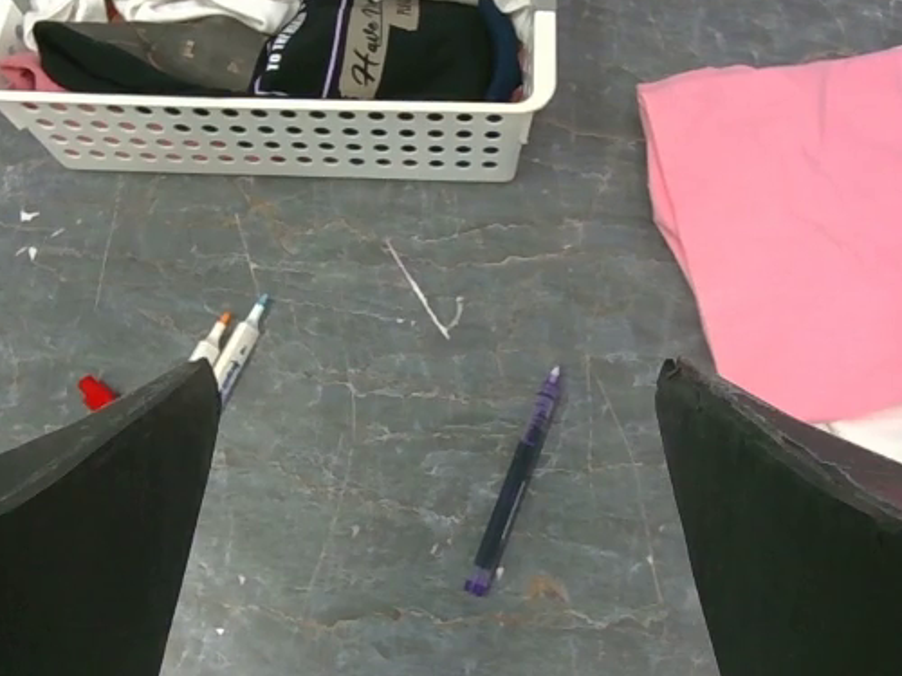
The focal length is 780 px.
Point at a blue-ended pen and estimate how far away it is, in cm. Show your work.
Position in the image: (524, 462)
Edge pixels: (474, 594), (558, 370)
Apparent size = sqrt((558 - 474)^2 + (594 - 370)^2) = 239 px
Physical size ≈ 11.7 cm
Distance = focal length * physical size / apparent size = 780 * 11.7 / 239 = 38.2 cm
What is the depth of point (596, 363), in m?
0.41
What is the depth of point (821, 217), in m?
0.41
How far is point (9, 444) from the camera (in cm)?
39.6
